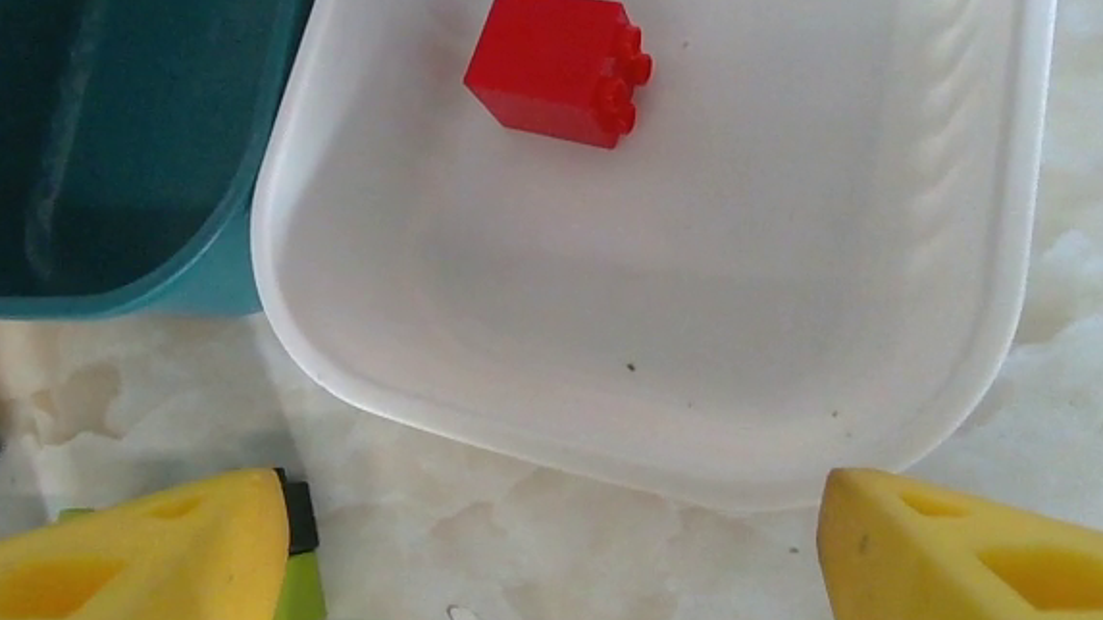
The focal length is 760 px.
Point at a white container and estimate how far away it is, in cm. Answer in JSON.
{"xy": [743, 301], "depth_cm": 20.4}
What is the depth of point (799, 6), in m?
0.223
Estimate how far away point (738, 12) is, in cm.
22.8
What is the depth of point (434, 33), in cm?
23.7
